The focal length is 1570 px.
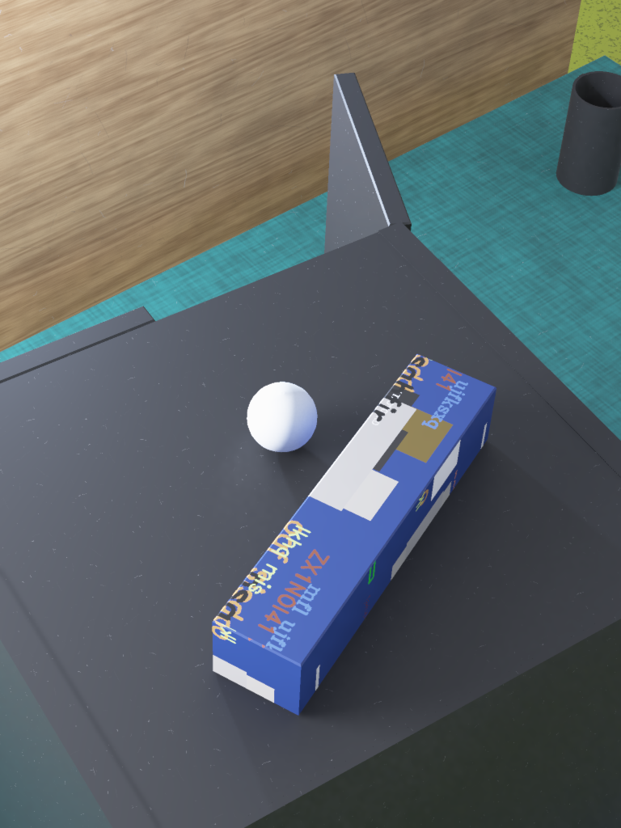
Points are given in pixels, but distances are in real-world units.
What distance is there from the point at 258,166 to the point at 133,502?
972 mm

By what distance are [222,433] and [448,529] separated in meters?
0.128

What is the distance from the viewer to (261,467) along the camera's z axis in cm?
79.6

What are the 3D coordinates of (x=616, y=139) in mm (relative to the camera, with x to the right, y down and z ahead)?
(323, -290, 1660)

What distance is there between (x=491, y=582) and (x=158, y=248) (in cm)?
98.8

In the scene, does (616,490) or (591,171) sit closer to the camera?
(616,490)

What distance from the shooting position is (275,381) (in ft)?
2.747

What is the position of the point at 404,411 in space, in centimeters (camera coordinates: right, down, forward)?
(4.6, -0.1, 77.1)

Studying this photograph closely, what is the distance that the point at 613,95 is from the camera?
1.686 metres

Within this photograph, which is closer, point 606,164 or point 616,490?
point 616,490

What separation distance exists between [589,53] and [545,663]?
2.687 meters

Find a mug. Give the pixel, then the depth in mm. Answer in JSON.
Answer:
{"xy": [592, 135], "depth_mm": 1653}

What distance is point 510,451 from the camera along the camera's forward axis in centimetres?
80.9

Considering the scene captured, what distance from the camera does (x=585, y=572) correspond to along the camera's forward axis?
75.8 cm

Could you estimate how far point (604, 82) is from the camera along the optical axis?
5.508ft

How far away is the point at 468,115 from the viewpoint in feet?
6.210

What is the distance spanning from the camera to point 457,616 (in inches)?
29.06

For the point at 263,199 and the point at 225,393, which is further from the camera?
the point at 263,199
